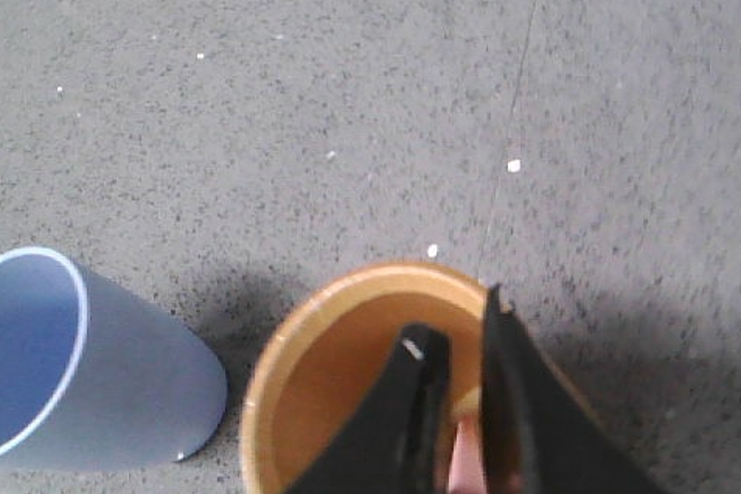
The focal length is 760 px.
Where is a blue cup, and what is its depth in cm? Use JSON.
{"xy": [78, 378], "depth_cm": 26.0}
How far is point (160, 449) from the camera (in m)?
0.321
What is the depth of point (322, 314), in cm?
21.4
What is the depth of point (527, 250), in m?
0.342
